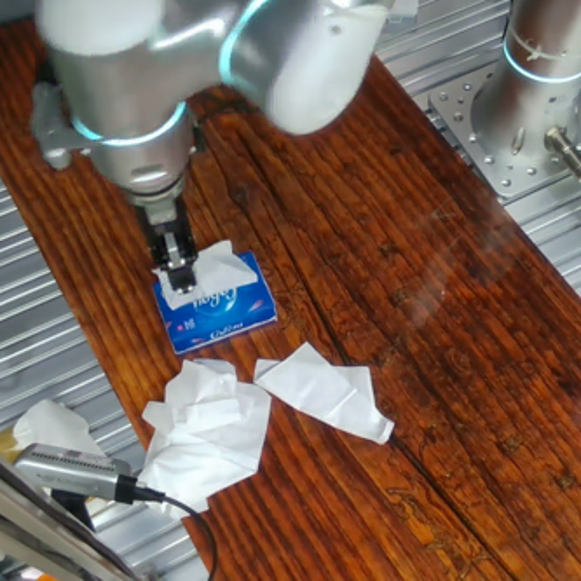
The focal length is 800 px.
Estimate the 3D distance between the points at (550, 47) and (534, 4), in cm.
6.1
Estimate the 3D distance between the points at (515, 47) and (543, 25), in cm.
7.0
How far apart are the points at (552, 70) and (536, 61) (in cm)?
2.4
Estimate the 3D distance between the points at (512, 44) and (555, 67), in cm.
6.8
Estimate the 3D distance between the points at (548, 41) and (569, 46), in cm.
2.7
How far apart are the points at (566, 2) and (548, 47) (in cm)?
7.5
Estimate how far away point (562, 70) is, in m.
1.061
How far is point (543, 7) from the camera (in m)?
0.991
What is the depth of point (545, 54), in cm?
104.2
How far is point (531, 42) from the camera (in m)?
1.040
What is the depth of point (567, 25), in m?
0.991
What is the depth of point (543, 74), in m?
1.071
